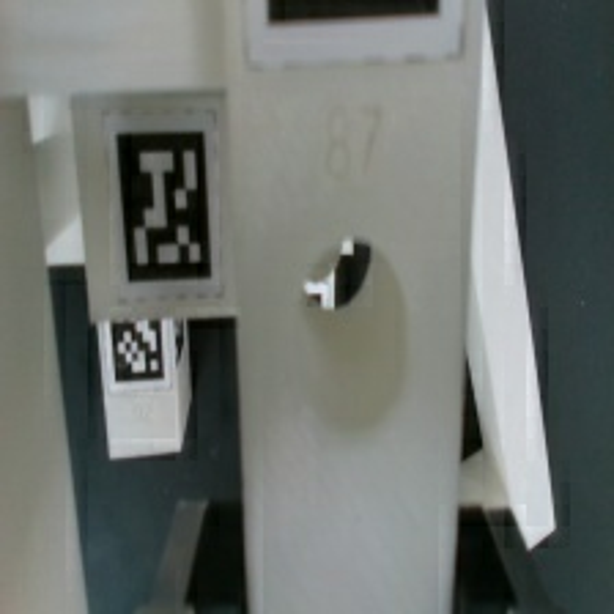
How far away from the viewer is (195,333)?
213mm

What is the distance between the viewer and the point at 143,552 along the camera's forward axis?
23.2cm

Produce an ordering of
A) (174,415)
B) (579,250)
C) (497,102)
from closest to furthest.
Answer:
(497,102)
(174,415)
(579,250)

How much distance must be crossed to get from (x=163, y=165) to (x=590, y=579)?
27.5 centimetres

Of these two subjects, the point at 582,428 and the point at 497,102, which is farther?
the point at 582,428

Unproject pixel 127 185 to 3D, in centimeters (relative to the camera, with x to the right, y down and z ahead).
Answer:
(-4.2, -1.5, 10.0)

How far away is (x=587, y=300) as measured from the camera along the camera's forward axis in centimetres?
22.3

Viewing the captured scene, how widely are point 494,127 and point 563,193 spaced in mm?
64

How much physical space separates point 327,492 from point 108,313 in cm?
6.3

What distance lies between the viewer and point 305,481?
0.235 feet

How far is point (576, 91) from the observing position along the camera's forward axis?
20.4 centimetres

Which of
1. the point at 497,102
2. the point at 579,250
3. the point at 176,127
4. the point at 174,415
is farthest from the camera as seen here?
the point at 579,250

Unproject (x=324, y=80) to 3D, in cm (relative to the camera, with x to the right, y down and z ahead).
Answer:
(0.2, -1.7, 5.9)

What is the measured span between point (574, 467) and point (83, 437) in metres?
0.261

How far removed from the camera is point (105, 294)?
104mm

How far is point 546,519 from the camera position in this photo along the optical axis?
0.212m

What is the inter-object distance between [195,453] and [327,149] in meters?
0.184

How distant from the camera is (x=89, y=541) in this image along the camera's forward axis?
0.229m

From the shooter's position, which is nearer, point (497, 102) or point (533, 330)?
point (497, 102)

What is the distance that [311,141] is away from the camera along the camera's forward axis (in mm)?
61

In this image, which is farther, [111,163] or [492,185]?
[492,185]

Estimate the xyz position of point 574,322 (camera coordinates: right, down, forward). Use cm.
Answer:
(13.6, 0.6, 22.5)

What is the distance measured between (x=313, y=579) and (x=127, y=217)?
0.063 m
